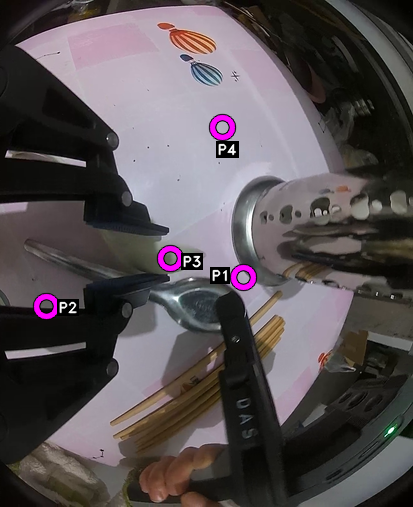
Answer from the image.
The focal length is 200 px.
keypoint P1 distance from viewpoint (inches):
7.5
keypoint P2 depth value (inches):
4.1
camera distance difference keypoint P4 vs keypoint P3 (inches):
0.9
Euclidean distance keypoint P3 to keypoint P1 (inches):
3.1
